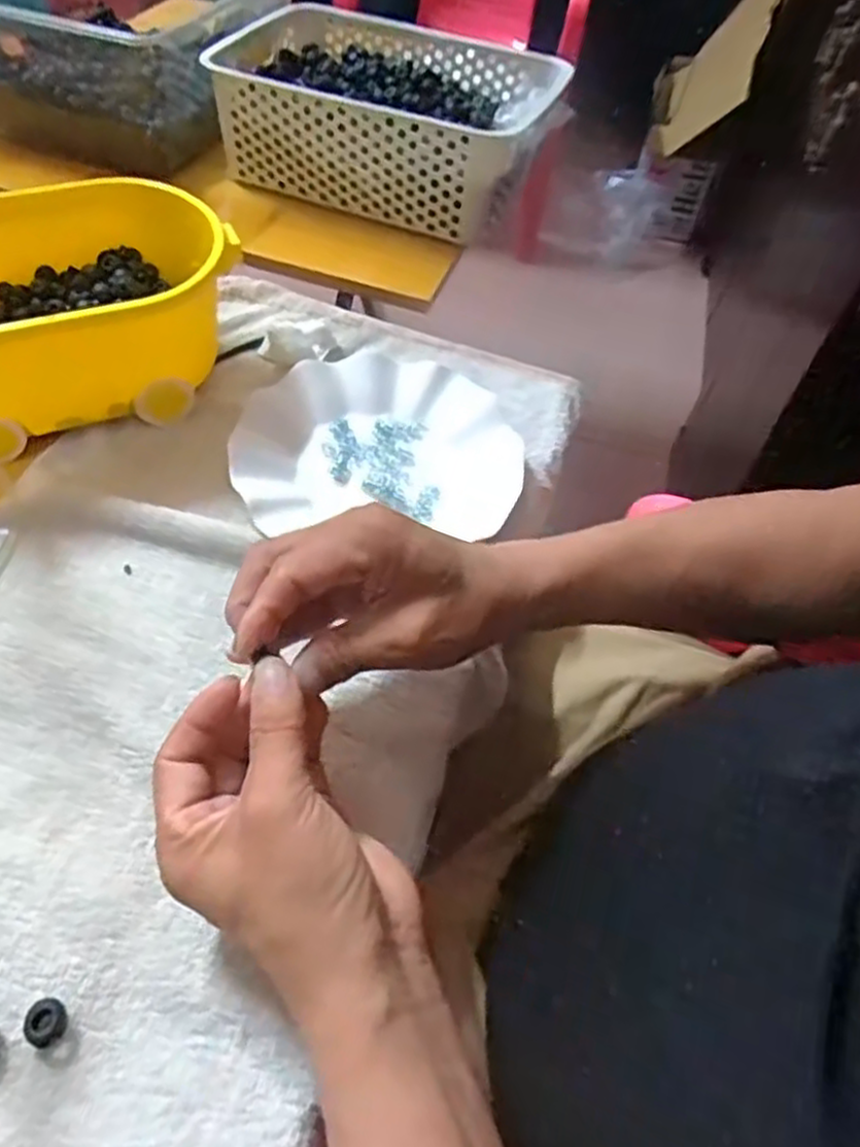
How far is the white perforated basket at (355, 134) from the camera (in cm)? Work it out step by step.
Edge pixels: (200, 55), (546, 132)
Real span ≈ 35.3 cm
Span in pixels = √((546 − 200)² + (132 − 55)²) = 354 px
Focal length ≈ 780 px
Depth = focal length × real span ÷ span in pixels = 780 × 35.3 ÷ 354 = 77.8 cm
